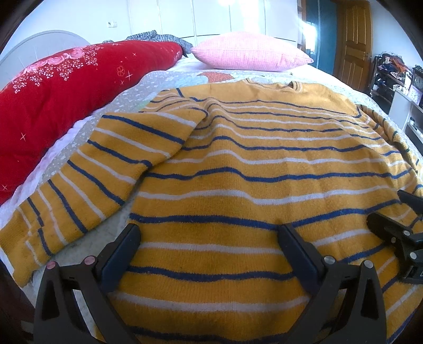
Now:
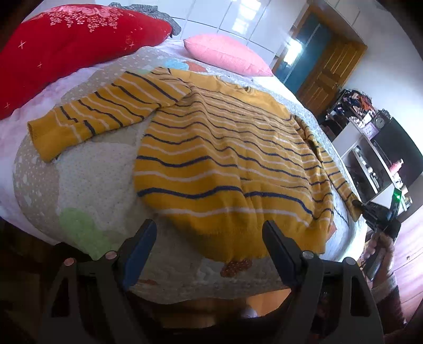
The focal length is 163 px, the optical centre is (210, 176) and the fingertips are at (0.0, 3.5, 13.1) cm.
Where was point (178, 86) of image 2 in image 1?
[181, 113]
